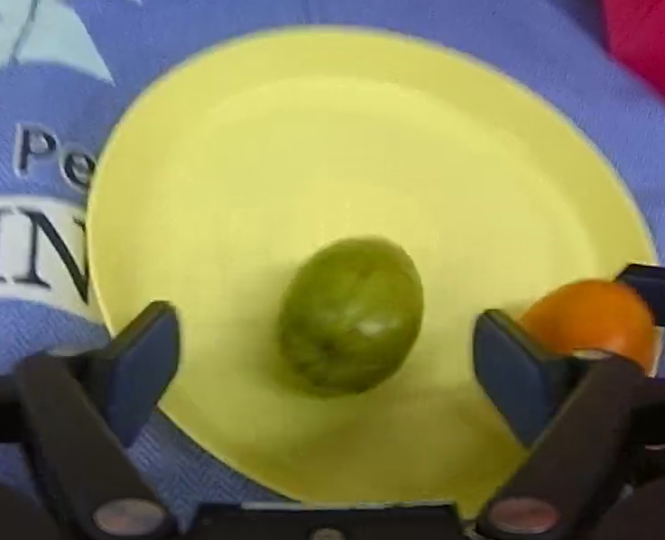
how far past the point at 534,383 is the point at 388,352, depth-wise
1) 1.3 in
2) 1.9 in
2) 1.9 in
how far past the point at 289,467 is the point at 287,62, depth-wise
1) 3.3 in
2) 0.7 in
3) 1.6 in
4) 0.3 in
1) 3.3 in
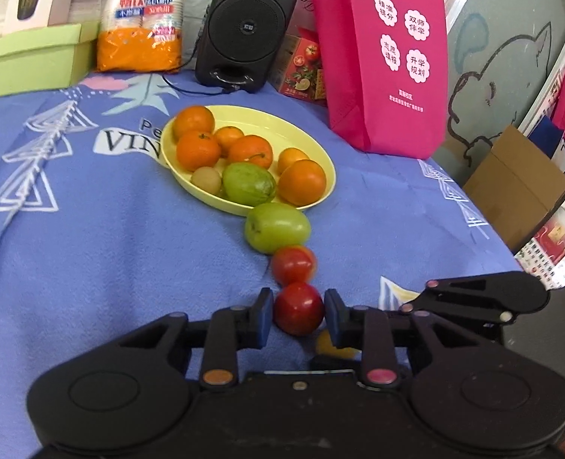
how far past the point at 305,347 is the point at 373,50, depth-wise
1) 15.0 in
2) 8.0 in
2) 8.0 in
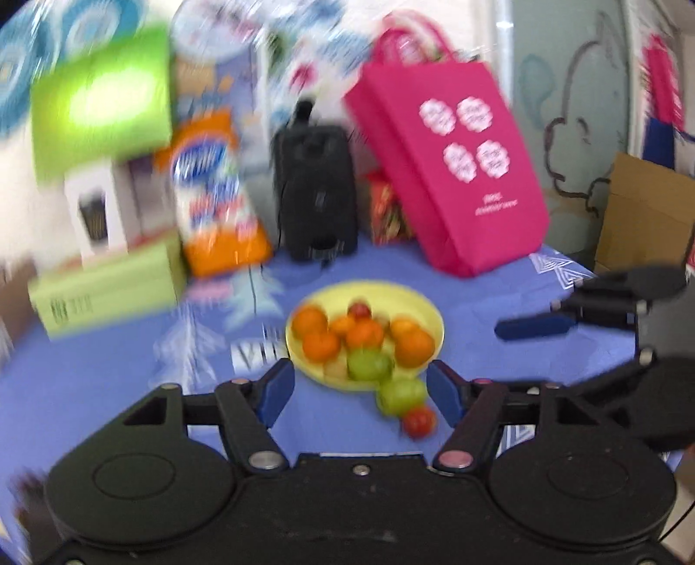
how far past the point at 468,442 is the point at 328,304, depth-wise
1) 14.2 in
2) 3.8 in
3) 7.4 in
1) 14.2 in
